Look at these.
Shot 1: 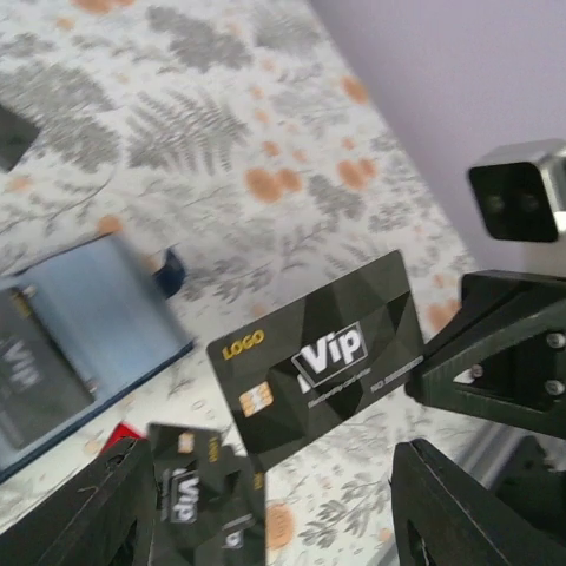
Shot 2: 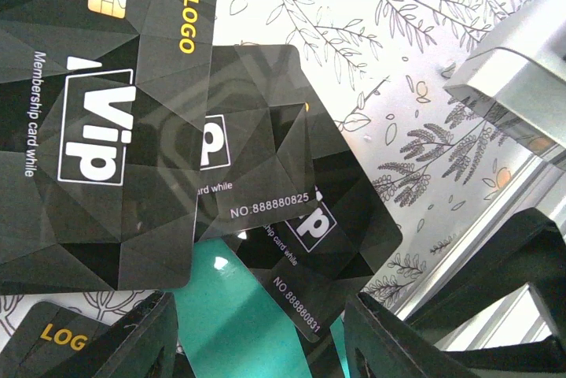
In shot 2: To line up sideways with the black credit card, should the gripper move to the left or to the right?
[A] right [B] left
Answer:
B
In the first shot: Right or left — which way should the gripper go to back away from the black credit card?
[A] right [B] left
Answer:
A
